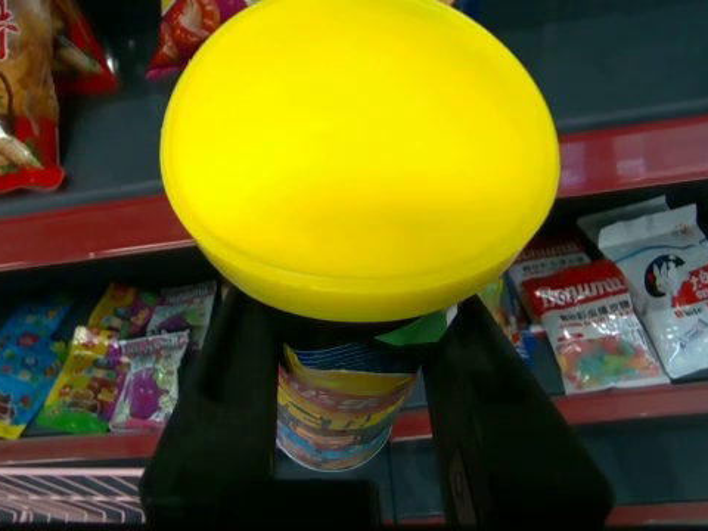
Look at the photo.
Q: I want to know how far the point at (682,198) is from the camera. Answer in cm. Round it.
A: 77 cm.
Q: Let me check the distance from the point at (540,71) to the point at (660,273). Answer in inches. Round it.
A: 18 in.
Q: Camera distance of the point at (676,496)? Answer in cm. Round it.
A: 92 cm.
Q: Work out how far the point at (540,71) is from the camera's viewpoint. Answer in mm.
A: 351 mm.
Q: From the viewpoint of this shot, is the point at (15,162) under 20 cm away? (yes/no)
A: No.
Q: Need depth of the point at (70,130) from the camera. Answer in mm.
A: 393 mm.
